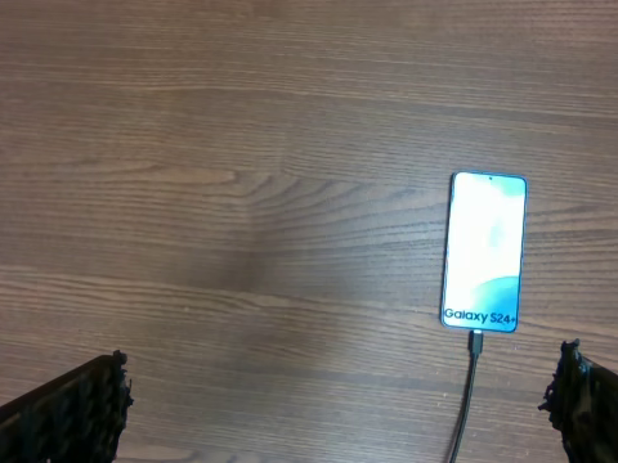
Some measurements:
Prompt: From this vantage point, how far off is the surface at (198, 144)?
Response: Looking through the camera, the surface at (198, 144) is about 444 mm away.

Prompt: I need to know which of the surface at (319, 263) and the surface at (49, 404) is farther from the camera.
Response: Between the surface at (319, 263) and the surface at (49, 404), the object deeper in the scene is the surface at (319, 263).

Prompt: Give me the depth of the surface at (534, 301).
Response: Relative to the camera, the surface at (534, 301) sits at a depth of 412 mm.

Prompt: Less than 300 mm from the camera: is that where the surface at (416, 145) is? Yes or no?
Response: No.

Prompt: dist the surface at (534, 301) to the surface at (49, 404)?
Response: The Euclidean distance from the surface at (534, 301) to the surface at (49, 404) measures 442 mm.

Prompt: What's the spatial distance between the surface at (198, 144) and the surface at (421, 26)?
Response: The straight-line distance between the surface at (198, 144) and the surface at (421, 26) is 269 mm.

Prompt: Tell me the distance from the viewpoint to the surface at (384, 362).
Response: The surface at (384, 362) lies at roughly 416 mm from the camera.

